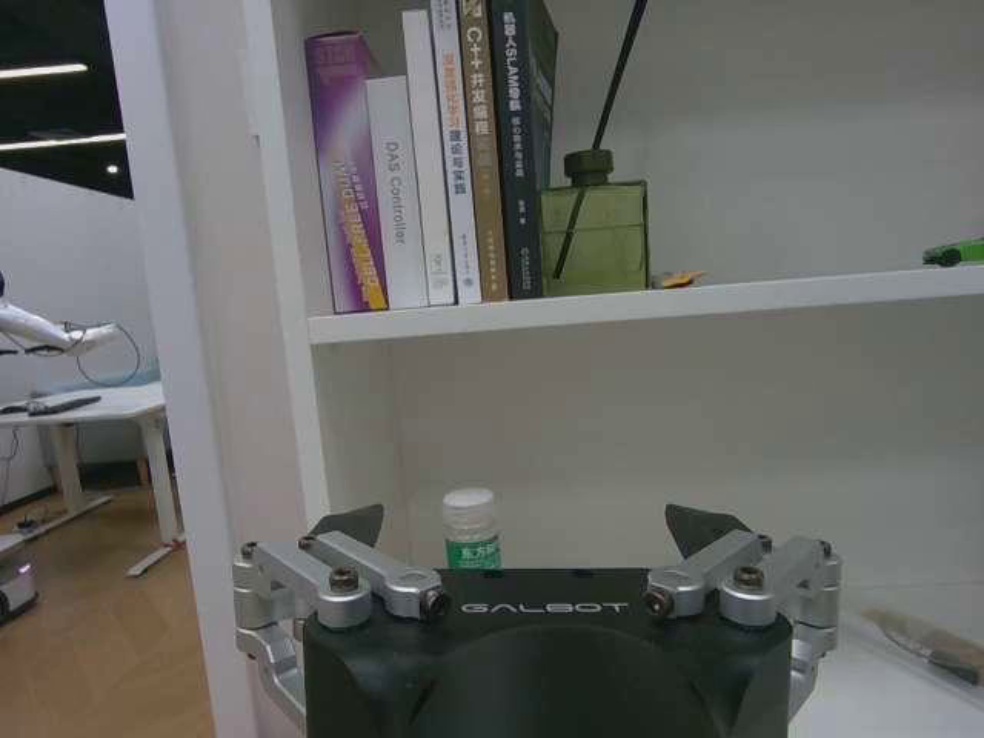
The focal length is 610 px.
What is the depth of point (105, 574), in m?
2.594
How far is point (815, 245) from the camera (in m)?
0.616
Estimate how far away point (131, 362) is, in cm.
390.4
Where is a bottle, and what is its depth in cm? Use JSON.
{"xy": [469, 521], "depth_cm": 44.5}
